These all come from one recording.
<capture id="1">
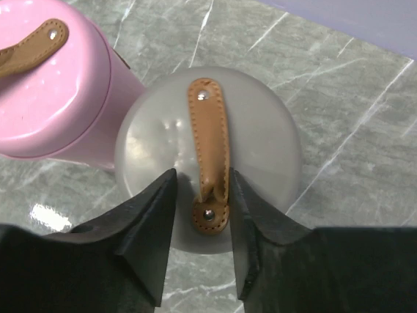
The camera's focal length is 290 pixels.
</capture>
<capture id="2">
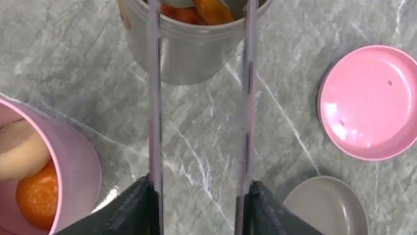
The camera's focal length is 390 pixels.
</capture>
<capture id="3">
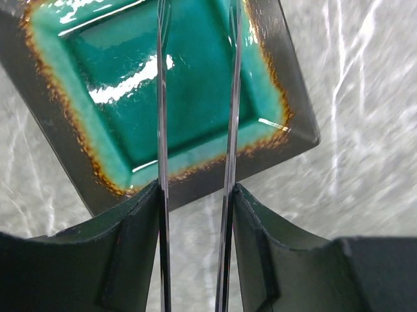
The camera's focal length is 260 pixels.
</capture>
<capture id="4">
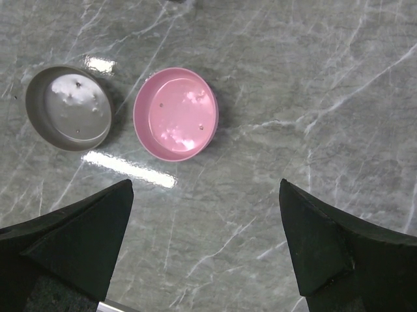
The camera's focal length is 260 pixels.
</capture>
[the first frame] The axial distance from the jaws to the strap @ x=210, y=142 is 1.1 centimeters.
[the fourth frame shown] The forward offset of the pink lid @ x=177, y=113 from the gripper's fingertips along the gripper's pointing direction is 17.0 centimeters.
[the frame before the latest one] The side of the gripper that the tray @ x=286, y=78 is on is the right.
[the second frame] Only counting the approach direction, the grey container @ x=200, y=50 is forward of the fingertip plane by 12.1 centimeters.
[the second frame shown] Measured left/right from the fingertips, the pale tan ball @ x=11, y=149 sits 15.2 centimeters left.
